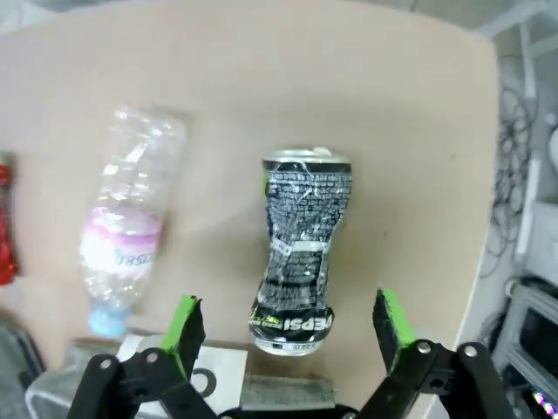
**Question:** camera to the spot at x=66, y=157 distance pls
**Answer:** 229 mm.

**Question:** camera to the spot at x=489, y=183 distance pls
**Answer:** 222 mm.

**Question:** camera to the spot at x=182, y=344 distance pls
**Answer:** 104 mm.

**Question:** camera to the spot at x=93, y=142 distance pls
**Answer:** 227 mm.

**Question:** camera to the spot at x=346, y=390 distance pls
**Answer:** 258 mm.

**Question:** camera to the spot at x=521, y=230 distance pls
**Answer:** 1052 mm.

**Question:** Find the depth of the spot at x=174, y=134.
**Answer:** 207 mm.

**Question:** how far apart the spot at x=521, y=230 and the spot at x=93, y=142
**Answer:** 1436 mm.

